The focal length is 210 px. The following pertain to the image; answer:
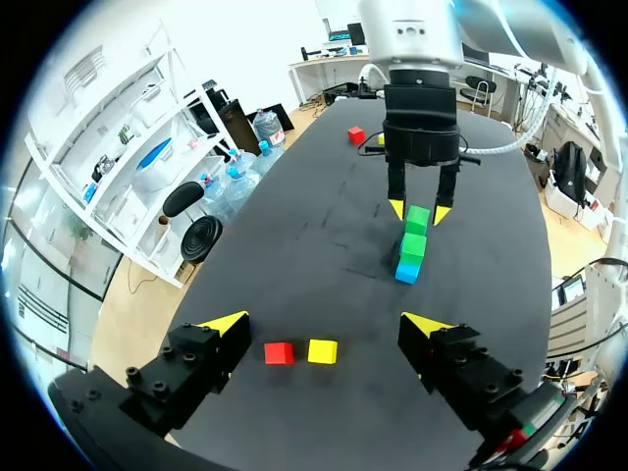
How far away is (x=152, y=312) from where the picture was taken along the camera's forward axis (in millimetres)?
1262

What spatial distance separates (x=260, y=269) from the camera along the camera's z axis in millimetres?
352

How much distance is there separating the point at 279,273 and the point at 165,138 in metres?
1.79

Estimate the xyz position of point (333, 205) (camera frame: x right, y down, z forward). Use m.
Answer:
(0.018, -0.066, 0.391)

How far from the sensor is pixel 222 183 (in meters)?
1.18

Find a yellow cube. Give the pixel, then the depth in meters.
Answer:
(323, 349), 0.234 meters

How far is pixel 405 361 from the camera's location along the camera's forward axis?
0.729 ft

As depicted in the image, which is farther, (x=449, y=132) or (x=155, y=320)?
(x=155, y=320)

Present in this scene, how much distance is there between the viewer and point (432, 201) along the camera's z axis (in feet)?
1.13

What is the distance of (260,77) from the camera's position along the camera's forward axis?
1812mm

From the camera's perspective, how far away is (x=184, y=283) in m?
1.34

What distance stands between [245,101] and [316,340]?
2479 millimetres

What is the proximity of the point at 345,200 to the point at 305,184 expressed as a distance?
0.350ft

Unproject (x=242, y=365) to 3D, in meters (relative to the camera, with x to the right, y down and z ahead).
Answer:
(-0.127, 0.198, 0.264)

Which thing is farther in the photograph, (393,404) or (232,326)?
(393,404)

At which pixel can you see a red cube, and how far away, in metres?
(280, 351), 0.242 metres

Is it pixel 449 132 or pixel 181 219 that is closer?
pixel 449 132

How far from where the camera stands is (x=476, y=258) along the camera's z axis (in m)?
0.27

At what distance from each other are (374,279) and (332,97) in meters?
2.60
